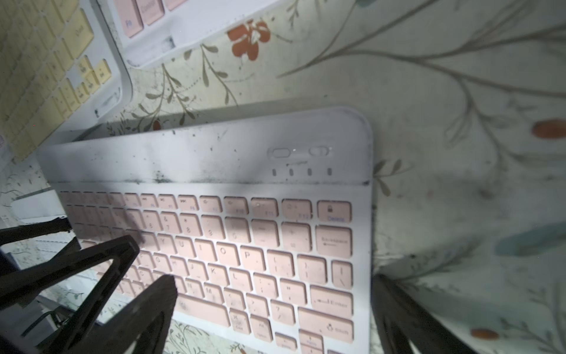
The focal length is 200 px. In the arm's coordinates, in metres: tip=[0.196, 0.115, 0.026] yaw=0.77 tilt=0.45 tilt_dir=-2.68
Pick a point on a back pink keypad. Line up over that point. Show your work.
Back pink keypad: pixel (256, 256)
Going straight down, the gripper lands at: (282, 274)
Offset right in the image ≈ -0.015 m
Offset up in the image ≈ 0.006 m
Image right, in the arm's axes = (cos(yaw), sin(yaw)) = (cos(0.77), sin(0.77)) = (0.718, 0.696)
Image up, in the arm's axes = (-sin(yaw), cos(yaw)) = (-0.696, 0.718)
Move = offset right · image right + offset up · image up = -0.015 · (0.718, 0.696) + 0.006 · (-0.696, 0.718) = (-0.015, -0.006) m
Goal = tip + move = (0.196, 0.115) + (-0.015, -0.006) = (0.181, 0.109) m
Distance to move = √((-0.015)² + (-0.006)²) = 0.016 m
Lined up to begin with (within 0.02 m)? 0.016 < 0.02, so yes
